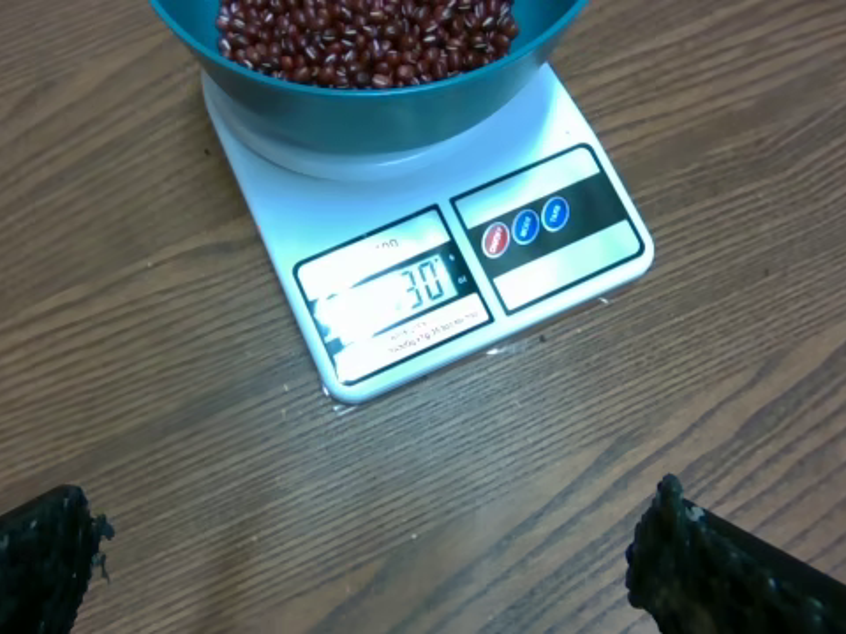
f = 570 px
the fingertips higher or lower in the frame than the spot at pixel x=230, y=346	Lower.
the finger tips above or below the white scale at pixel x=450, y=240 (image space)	Below.
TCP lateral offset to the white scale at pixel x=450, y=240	0.032 metres to the right.
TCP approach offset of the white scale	0.160 metres.
